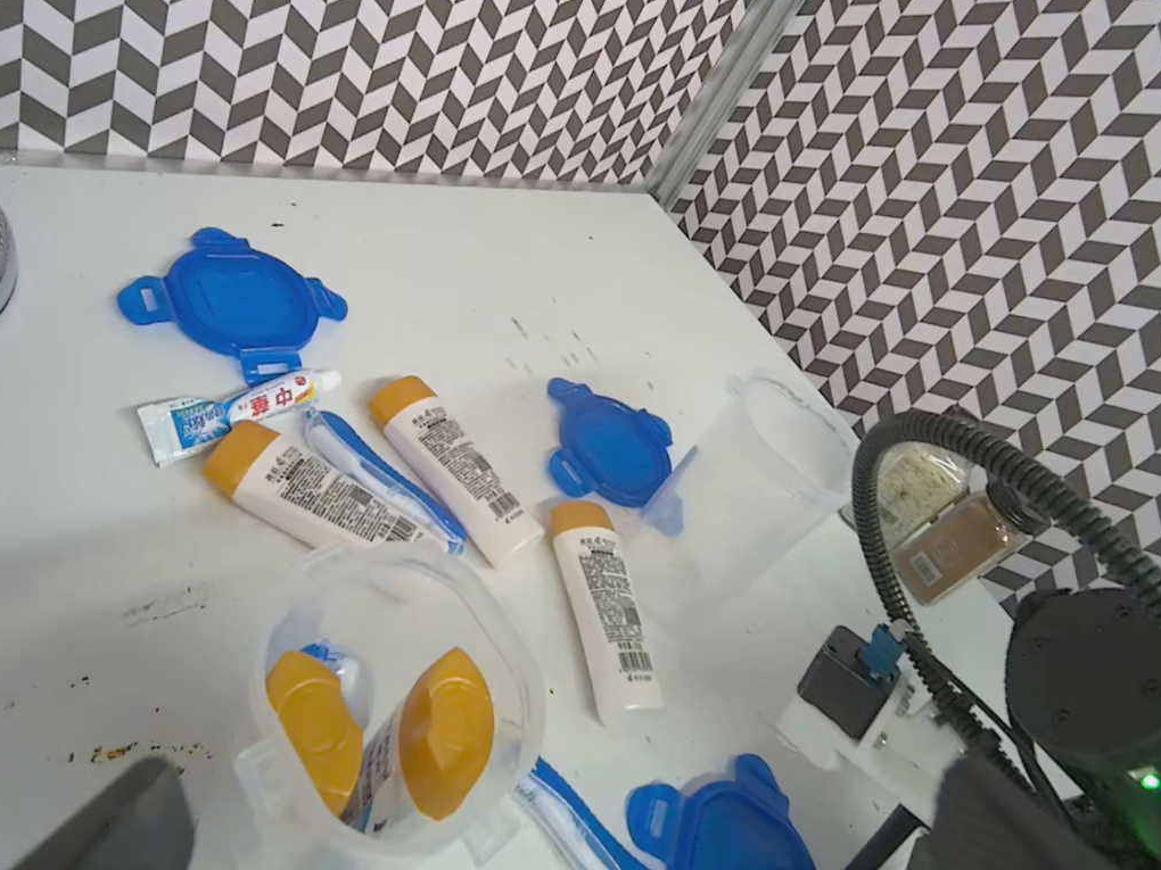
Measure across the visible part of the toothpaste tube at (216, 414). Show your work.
Actual span ≈ 10.5 cm
Endpoints: (147, 438), (336, 373)
Span in the image = √((336 - 147)² + (438 - 373)²) = 200 px
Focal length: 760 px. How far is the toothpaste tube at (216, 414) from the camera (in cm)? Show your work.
Distance = focal length · actual span / span in the image = 760 · 10.5 / 200 = 39.9 cm
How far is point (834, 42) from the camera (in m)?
0.756
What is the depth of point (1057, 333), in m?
0.642
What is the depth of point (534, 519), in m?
0.463
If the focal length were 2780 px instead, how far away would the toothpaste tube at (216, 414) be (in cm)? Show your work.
Distance = focal length · actual span / span in the image = 2780 · 10.5 / 200 = 145.9 cm
